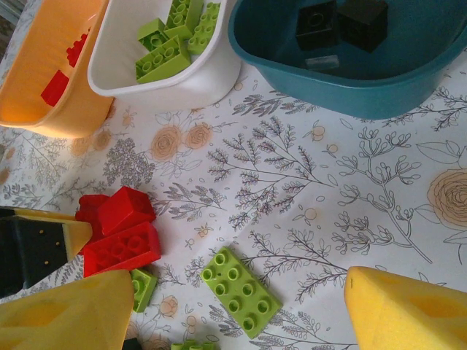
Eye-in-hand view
The lime green lego at (x=143, y=281) sits, compared with the orange tray at (x=60, y=22), to the right in the photo.
To be in the horizontal centre of the wrist-camera image, the lime-green brick at (x=151, y=36) would need to be nudged to the right.
To place the long lime green plastic brick at (x=245, y=298) at the lime green lego at (x=143, y=281), the robot would have to move it horizontally to the left in the image.
Sliding the orange tray at (x=60, y=22) over to the lime green lego at (x=143, y=281) would move it in the image in this vertical direction: down.
the depth move for the orange tray at (x=60, y=22) to reach the long lime green plastic brick at (x=245, y=298), relative to the camera, is closer
The way the long lime green plastic brick at (x=245, y=298) must go, vertically in the frame, to land at the lime-green brick at (x=151, y=36) is up.
